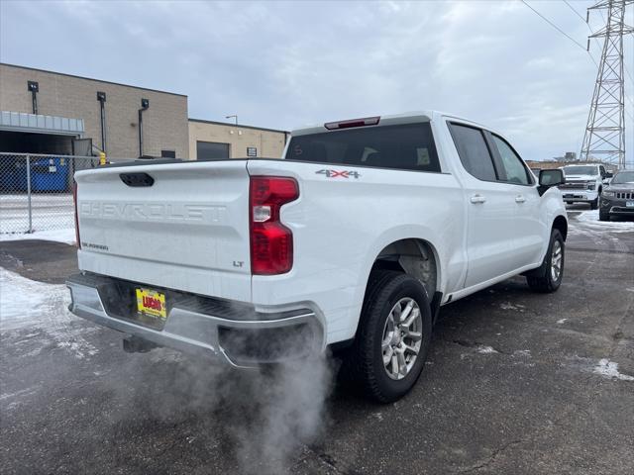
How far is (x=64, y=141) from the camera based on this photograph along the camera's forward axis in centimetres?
2881

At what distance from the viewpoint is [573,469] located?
8.11ft

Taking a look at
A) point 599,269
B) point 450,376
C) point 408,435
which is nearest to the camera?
point 408,435

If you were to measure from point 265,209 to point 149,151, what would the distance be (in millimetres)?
33992

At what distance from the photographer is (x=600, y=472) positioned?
2441mm

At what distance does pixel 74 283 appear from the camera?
11.0 ft

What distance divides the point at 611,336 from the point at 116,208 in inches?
170

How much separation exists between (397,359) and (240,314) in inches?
50.1

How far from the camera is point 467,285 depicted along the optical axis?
409 cm

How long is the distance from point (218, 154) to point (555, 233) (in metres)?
33.5

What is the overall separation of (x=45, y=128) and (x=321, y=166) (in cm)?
2728

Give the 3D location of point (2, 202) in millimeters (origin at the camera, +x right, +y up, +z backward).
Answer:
(-10782, 1206, -16688)

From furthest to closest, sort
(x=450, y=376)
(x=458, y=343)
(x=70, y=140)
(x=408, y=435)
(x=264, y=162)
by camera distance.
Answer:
(x=70, y=140), (x=458, y=343), (x=450, y=376), (x=408, y=435), (x=264, y=162)

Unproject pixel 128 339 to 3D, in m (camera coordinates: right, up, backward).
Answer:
(-1.30, -0.71, -3.35)

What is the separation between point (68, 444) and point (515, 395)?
9.16 ft

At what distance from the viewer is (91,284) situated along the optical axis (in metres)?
3.23

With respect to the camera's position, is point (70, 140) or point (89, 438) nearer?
point (89, 438)

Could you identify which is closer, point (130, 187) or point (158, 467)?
point (158, 467)

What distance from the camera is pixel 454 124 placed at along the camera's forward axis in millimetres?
4141

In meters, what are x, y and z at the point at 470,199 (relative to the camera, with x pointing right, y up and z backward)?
(1.23, 0.31, -3.90)

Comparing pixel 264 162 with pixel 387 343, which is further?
pixel 387 343

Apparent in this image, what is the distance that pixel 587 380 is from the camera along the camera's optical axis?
3510 mm

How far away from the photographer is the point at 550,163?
40.2m
